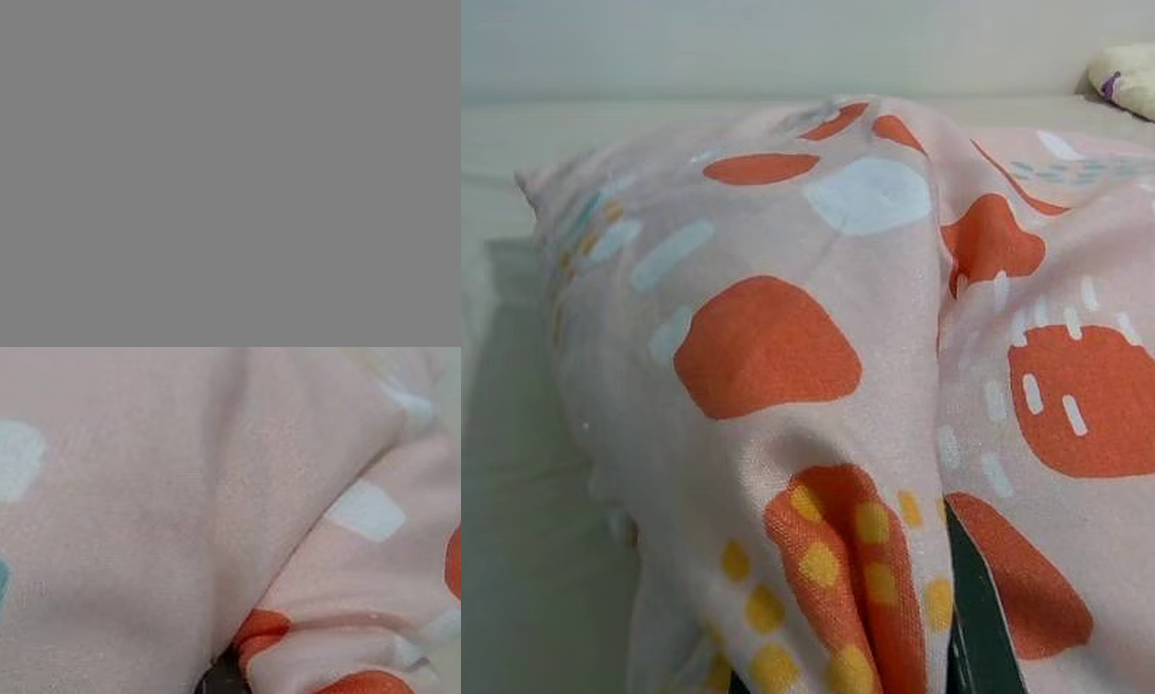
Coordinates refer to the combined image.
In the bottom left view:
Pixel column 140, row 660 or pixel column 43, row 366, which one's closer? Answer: pixel column 140, row 660
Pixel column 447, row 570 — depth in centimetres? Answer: 11.5 centimeters
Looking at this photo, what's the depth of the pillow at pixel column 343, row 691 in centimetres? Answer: 7.9 centimeters
